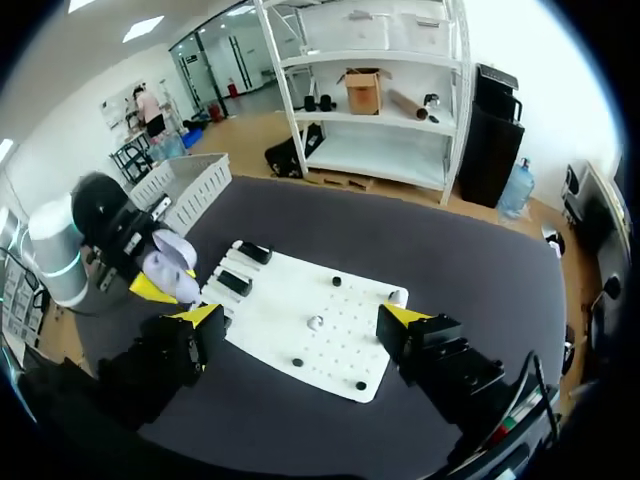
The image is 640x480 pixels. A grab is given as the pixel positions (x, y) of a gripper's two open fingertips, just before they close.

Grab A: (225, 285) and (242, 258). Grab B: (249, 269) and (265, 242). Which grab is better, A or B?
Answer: B

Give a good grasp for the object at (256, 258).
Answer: [[253, 267], [265, 246]]

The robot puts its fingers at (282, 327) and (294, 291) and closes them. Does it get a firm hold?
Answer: No

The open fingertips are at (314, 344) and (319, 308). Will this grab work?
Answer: Yes

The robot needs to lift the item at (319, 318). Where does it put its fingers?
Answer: [[304, 321], [329, 329]]

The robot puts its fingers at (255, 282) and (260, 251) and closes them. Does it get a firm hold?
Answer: No

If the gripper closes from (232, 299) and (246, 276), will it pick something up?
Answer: Yes

